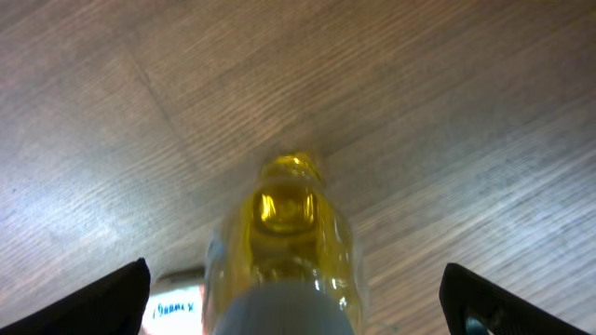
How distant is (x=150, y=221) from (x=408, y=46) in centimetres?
20.6

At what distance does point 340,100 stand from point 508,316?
15.1 cm

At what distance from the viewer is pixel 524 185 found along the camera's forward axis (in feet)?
0.662

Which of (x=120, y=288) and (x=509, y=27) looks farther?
(x=509, y=27)

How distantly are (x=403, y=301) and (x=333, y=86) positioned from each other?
157 millimetres

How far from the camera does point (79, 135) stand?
0.198 m

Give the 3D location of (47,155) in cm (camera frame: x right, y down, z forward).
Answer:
(-16.5, -0.7, 19.9)

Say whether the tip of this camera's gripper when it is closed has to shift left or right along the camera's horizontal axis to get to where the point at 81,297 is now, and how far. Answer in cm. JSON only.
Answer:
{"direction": "left", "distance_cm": 4.8}

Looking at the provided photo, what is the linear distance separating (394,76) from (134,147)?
0.176 metres

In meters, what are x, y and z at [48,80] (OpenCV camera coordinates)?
(-0.159, -0.056, 0.193)

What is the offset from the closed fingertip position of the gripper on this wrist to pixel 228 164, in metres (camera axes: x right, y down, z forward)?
(-0.044, -0.037, 0.105)

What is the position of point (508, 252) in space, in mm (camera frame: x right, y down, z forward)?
(148, 60, 207)

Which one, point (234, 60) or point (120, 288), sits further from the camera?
point (234, 60)

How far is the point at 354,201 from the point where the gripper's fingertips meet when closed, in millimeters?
116

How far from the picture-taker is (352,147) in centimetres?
19.9

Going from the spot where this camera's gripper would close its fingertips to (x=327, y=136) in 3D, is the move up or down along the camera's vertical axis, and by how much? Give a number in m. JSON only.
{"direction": "up", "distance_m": 0.055}

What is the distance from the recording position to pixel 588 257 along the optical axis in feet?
0.682

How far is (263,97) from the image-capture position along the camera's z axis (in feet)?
0.639

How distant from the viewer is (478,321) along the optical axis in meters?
0.077

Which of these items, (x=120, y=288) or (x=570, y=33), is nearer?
(x=120, y=288)

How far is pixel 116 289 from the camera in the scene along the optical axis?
0.078m

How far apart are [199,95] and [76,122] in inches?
3.29

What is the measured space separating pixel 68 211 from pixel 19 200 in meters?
0.034

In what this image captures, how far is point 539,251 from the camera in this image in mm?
207

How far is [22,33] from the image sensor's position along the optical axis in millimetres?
190
